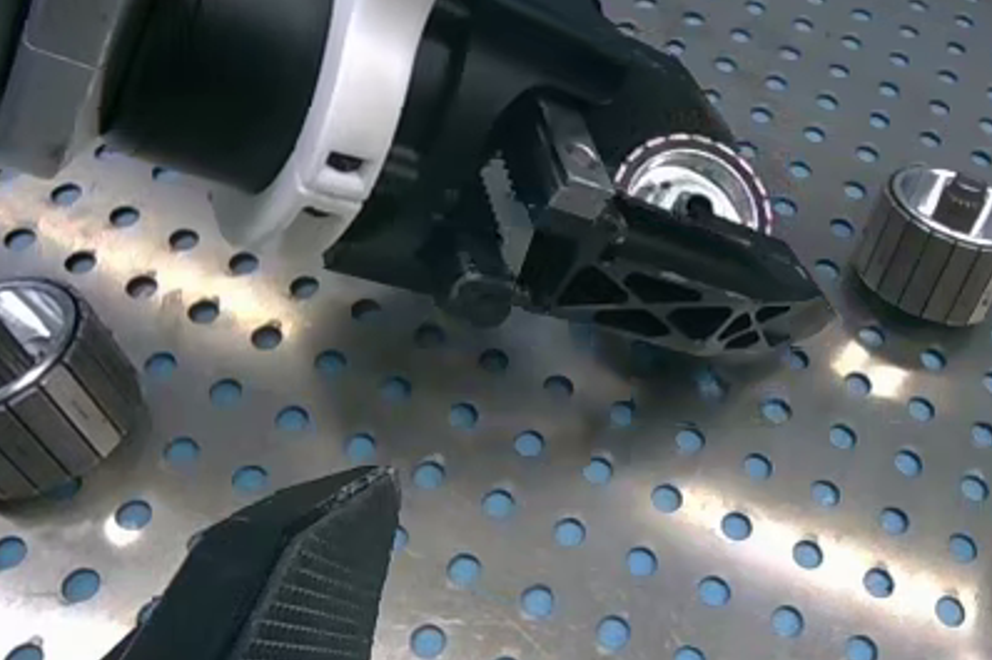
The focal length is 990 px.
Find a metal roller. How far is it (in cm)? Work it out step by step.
Location: (943, 242)
Opposite edges: (903, 312), (977, 179)
Apparent size = sqrt((977 - 903)^2 + (312 - 179)^2) = 152 px
Physical size ≈ 3.5 cm
Depth = focal length * physical size / apparent size = 990 * 3.5 / 152 = 22.8 cm
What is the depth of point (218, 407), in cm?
20.3
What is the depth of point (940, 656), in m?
0.197
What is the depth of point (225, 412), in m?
0.202
